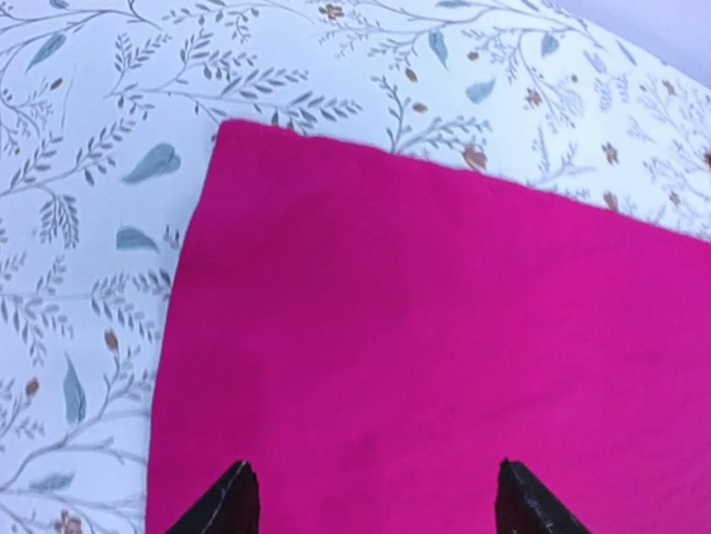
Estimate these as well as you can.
Prompt: Is the straight-line distance from the robot's fingertips to the floral cloth at pixel (113, 68) more than 0.5 meters? (Y/N)
Response: N

Prompt: In image coordinates, is the floral cloth at pixel (113, 68) located right or left of the red cloth at pixel (392, 324)?
Response: Left

Prompt: Down or up: in the picture, where is the red cloth at pixel (392, 324) compared with the floral cloth at pixel (113, 68)?
Response: Down

